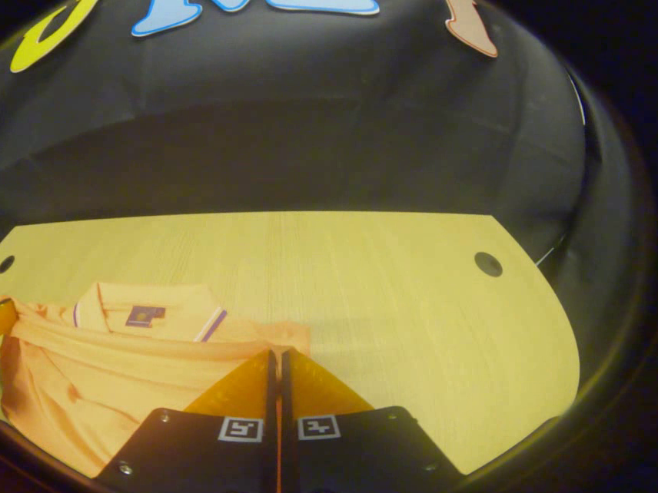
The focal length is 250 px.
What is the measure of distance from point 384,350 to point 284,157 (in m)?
0.29

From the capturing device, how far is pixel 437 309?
0.25m

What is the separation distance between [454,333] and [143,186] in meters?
0.47

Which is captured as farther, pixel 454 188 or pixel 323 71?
pixel 454 188

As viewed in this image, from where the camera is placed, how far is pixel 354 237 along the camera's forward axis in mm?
329

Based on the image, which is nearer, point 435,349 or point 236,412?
point 236,412

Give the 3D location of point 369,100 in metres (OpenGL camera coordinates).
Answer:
(0.068, 0.226, -0.282)

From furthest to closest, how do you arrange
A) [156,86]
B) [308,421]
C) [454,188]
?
[454,188] → [156,86] → [308,421]

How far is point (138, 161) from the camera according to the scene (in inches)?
9.98

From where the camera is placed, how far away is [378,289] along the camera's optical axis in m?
0.26

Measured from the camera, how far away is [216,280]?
0.778 ft

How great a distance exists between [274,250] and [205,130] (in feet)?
0.67

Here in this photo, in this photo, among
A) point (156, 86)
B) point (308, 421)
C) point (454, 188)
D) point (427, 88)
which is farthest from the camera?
point (454, 188)

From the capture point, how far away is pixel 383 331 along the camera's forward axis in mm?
220

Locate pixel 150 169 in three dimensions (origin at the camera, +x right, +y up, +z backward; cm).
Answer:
(-24.9, 13.0, -26.7)

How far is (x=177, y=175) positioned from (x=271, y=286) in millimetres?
229

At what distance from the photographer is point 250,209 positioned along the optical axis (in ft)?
1.17

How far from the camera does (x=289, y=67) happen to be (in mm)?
229

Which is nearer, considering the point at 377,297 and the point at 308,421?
the point at 308,421

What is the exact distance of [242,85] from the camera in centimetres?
23.2

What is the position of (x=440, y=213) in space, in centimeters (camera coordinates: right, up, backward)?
(21.8, 7.1, -43.9)

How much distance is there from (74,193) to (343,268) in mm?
466

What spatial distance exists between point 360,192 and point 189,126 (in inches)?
10.84
